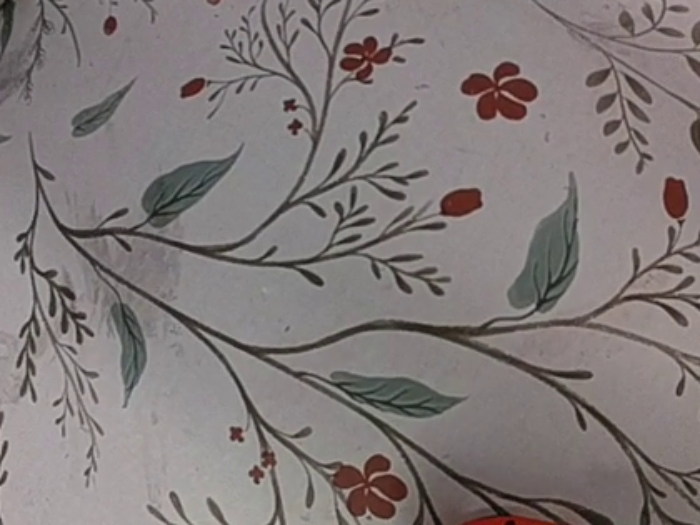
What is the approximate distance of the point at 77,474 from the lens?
13.9 centimetres

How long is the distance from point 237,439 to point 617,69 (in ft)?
0.42

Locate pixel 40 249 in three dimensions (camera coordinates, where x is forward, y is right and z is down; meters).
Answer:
(0.157, -0.095, -0.004)

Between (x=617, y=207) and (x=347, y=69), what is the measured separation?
75 millimetres

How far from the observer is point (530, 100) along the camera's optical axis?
125 mm

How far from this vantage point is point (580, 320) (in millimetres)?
113

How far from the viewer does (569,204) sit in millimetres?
118

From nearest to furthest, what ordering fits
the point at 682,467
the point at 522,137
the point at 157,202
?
the point at 682,467 < the point at 522,137 < the point at 157,202

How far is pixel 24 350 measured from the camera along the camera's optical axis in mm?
152

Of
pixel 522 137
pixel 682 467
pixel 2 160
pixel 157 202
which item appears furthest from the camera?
pixel 2 160

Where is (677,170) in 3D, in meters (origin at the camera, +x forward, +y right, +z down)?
(0.113, 0.074, -0.021)

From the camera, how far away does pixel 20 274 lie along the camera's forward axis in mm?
158

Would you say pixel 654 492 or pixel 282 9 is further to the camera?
pixel 282 9

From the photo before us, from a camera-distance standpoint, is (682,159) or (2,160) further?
(2,160)

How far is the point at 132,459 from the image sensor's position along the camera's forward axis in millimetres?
136

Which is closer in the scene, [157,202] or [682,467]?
[682,467]

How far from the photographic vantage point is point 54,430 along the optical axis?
0.473ft

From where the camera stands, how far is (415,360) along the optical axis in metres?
0.12

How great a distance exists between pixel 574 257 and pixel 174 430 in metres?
0.10

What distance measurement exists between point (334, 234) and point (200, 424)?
0.06m

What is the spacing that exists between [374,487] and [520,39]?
0.367 ft

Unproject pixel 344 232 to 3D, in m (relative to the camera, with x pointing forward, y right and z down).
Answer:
(0.131, -0.001, -0.007)
